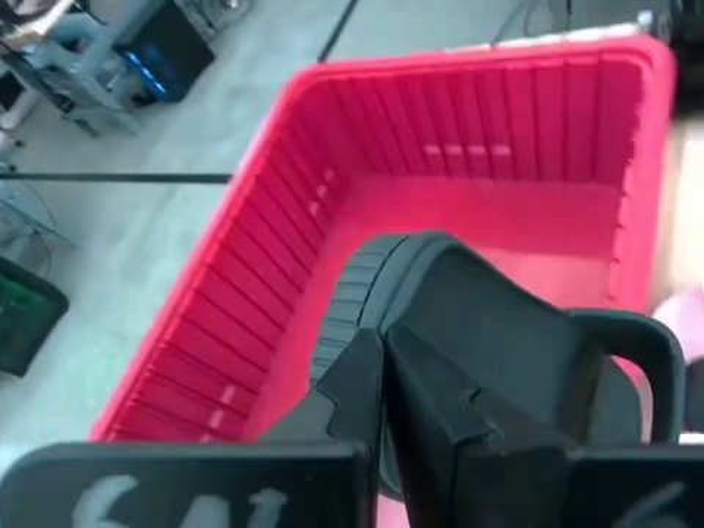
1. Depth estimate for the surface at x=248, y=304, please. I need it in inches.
23.4 in
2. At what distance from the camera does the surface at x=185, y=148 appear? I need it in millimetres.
2862 mm
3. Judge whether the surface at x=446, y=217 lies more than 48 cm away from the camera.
yes
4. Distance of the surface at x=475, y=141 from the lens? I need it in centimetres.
63.2 cm
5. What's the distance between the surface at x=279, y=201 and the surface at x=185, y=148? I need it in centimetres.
249.5 cm
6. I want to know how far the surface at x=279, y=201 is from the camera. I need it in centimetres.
62.4 cm
